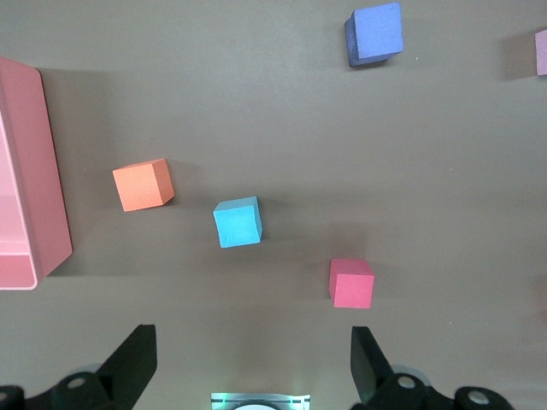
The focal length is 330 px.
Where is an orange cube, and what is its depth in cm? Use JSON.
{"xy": [143, 184], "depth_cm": 47.4}
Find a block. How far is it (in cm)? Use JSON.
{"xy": [238, 215], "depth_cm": 48.3}
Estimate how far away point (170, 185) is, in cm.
52.8
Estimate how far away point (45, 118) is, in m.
0.499
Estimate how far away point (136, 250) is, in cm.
56.9
